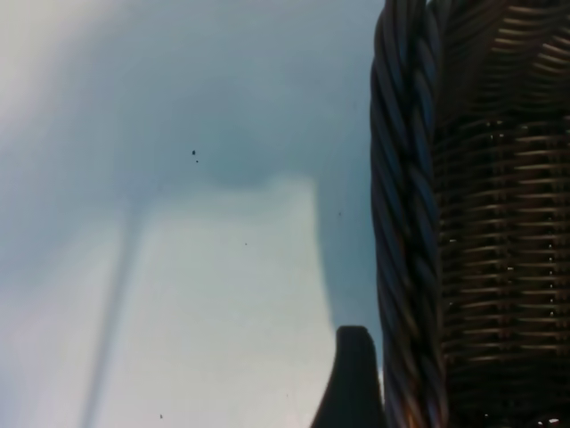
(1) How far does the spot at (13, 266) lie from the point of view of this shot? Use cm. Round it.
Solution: 21 centimetres.
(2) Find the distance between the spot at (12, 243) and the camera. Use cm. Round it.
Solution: 21 centimetres.
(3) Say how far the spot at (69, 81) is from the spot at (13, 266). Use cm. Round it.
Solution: 9 centimetres.
